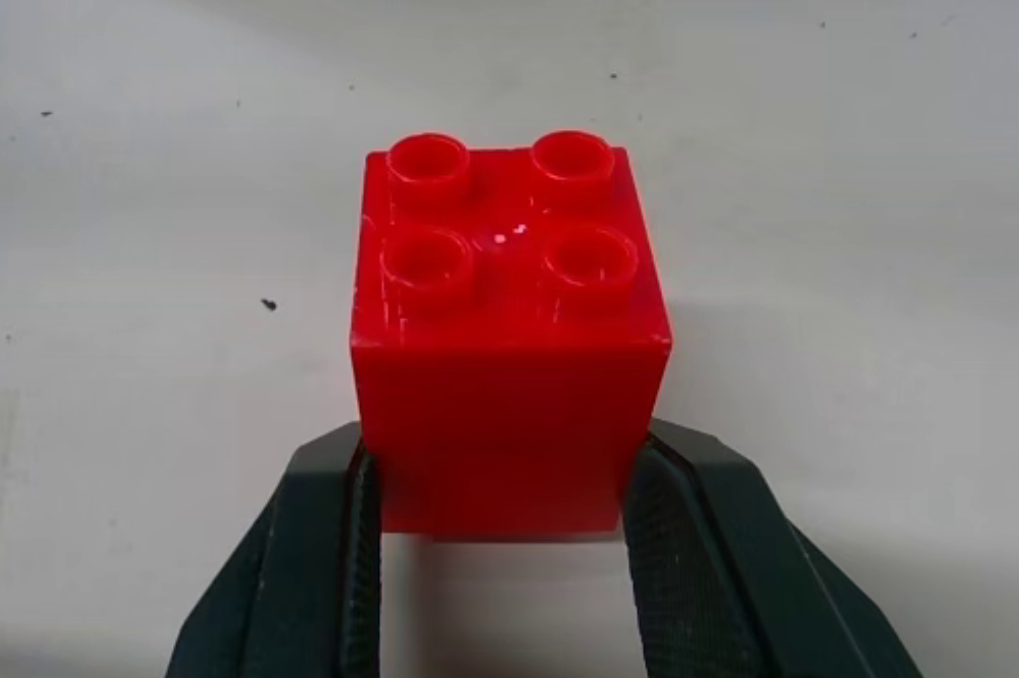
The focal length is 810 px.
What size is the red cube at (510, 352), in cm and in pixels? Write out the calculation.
Actual size ≈ 4.5 cm
Edge pixels: (505, 149), (516, 535)
Apparent size = √((516 − 505)² + (535 − 149)²) = 386 px
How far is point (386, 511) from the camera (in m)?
0.093
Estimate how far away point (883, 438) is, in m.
0.108
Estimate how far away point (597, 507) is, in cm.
9.3
